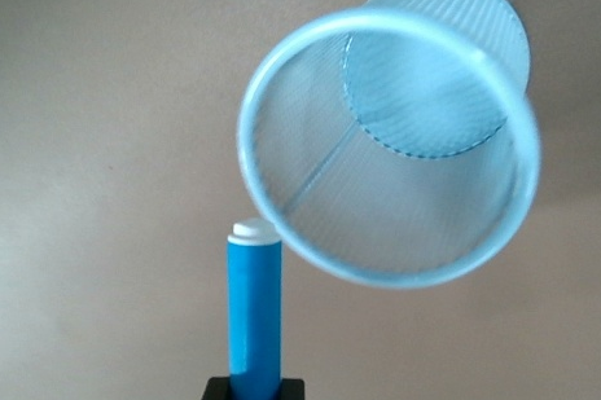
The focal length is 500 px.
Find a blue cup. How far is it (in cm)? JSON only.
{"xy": [393, 161], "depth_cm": 23.2}
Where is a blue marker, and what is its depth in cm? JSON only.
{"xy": [254, 315], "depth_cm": 13.3}
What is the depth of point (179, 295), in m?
0.385
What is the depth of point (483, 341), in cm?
29.0
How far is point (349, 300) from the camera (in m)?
0.315
